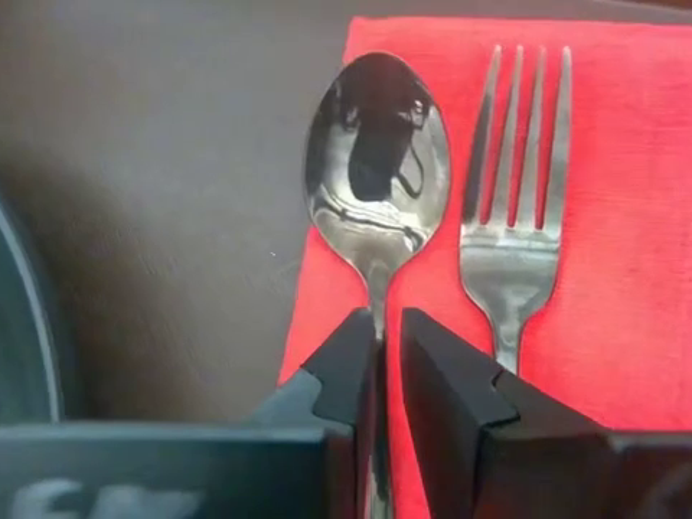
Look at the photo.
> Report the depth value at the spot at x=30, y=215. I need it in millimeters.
149
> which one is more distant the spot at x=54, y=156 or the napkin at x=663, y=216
spot at x=54, y=156
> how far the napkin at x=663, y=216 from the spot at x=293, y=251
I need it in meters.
0.095
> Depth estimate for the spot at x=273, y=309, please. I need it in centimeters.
13.3
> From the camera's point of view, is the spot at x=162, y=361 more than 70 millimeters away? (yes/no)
Yes
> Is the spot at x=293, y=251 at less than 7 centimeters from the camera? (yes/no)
No
